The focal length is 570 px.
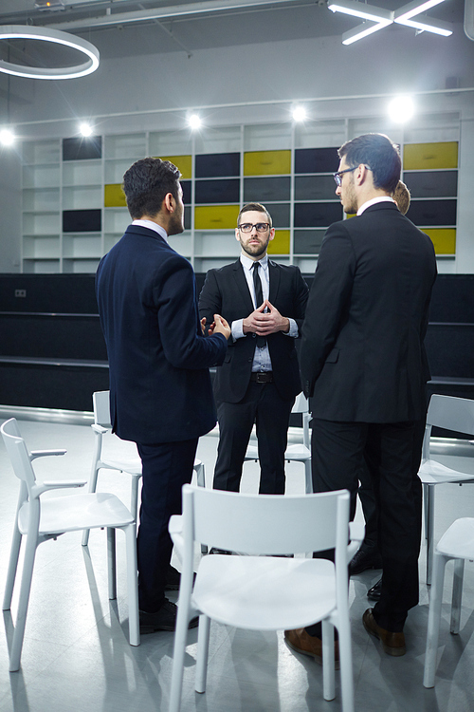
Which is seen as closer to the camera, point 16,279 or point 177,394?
point 177,394

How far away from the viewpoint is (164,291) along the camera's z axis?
5.83 ft

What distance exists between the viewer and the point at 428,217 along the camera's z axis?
286 inches

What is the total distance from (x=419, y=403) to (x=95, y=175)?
313 inches

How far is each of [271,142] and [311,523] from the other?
7.59 m

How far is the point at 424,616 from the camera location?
6.93 feet

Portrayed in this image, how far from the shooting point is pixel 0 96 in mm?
8805

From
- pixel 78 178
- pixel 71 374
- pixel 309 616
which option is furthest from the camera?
pixel 78 178

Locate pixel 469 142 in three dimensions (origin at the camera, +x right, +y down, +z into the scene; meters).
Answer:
(2.94, -2.69, 7.19)

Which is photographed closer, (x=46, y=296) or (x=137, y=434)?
(x=137, y=434)

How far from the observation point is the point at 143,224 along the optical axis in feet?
6.17

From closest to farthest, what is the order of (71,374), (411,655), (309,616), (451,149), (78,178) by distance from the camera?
(309,616), (411,655), (71,374), (451,149), (78,178)

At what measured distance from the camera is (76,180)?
8734mm

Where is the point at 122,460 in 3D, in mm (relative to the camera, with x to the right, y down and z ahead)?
(-528, 484, 2633)

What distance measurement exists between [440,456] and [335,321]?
3.16 m

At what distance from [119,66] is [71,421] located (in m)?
5.72

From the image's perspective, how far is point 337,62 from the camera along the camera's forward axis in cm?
763

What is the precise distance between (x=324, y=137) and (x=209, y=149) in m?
1.68

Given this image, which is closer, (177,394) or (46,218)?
(177,394)

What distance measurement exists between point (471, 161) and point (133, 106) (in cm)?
482

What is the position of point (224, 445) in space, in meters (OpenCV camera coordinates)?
(-0.06, 0.39, 2.48)

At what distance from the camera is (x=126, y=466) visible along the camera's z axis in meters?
2.55

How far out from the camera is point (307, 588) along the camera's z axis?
4.69ft
